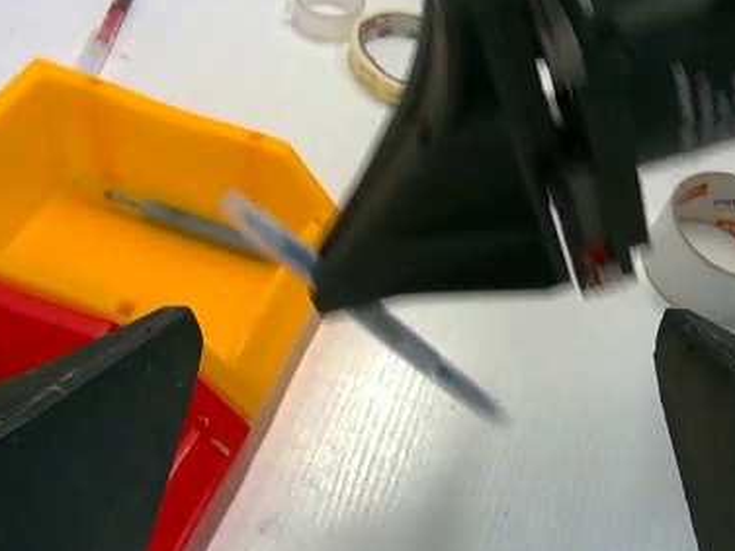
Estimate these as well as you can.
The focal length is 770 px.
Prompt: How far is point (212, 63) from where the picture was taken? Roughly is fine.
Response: 0.52 m.

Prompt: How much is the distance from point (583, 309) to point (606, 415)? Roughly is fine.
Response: It comes to 0.07 m.

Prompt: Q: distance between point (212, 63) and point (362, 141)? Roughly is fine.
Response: 0.12 m or so.

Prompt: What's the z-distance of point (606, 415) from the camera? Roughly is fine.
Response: Approximately 0.40 m.

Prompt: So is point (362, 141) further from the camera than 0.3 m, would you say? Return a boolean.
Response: True

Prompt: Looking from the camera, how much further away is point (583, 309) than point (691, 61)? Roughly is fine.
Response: Something like 0.27 m.

